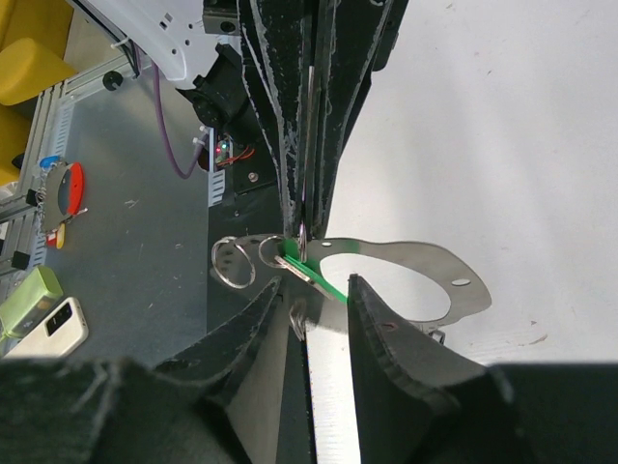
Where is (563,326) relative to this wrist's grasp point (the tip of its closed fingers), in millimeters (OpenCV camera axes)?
(232, 68, 225)

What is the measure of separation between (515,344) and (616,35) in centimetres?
36.7

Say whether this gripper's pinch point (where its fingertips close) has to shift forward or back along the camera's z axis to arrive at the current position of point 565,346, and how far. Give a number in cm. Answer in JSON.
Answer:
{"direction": "forward", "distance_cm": 21.9}

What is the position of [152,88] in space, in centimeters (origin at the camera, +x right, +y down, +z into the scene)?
(-29.1, -26.6, 78.1)

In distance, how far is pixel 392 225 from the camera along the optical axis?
481 millimetres

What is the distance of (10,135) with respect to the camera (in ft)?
7.16

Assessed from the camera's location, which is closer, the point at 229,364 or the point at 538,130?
the point at 229,364

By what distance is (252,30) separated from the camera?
0.15 meters

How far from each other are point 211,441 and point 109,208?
72.4 centimetres

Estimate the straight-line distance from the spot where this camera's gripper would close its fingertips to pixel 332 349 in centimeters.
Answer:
32.6

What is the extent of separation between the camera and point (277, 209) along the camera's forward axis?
1.824 feet

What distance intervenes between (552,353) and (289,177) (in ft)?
1.15

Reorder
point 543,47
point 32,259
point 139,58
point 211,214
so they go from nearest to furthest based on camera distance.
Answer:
point 543,47, point 211,214, point 32,259, point 139,58

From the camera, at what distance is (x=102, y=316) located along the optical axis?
615 millimetres

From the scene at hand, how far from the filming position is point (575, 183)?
415 mm

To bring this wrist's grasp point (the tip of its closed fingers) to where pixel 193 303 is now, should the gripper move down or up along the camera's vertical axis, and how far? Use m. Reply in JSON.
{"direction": "down", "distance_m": 0.075}

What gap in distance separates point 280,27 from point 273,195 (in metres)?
0.45

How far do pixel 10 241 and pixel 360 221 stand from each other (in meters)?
0.68

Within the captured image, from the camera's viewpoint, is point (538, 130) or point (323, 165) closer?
point (323, 165)

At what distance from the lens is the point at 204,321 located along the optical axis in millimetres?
539

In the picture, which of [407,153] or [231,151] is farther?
[231,151]

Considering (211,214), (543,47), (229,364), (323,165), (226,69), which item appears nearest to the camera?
(229,364)

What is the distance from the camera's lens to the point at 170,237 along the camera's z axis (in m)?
0.62

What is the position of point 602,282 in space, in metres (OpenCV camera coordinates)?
(0.271, 0.047, 0.374)

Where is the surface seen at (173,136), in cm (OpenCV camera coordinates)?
(-22.7, -15.9, 70.4)

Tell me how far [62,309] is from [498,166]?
64.3 centimetres

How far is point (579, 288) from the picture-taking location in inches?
14.96
